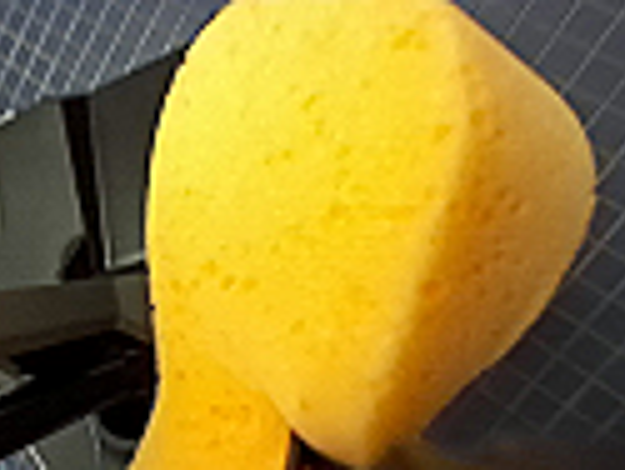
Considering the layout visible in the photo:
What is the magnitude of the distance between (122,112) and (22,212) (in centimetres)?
17.1

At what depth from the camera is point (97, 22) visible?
0.780m

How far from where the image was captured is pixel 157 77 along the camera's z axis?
1.679ft

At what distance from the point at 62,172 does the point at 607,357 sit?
0.760 metres

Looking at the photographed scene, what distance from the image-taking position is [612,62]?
2.080 ft

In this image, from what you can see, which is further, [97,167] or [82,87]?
[82,87]

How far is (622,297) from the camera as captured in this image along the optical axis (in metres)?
0.646

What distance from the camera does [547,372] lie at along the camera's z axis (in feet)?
2.187

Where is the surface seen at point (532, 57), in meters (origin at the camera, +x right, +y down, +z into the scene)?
(0.305, -0.248, 0.649)

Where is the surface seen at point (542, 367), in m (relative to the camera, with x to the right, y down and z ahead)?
(0.329, 0.192, 0.667)

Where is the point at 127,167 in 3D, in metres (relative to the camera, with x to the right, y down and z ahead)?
(-0.219, -0.080, 0.498)

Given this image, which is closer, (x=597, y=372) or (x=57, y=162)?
(x=57, y=162)

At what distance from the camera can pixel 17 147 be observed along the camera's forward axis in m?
0.500

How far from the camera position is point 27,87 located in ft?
2.678

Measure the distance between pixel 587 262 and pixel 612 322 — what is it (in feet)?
0.293

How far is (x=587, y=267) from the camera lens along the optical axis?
652 mm

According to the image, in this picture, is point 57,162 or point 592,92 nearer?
point 57,162

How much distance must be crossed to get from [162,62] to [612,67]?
0.595 metres

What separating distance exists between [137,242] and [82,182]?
10.1 centimetres

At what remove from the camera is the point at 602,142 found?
0.641 m

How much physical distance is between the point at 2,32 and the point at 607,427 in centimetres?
125.4
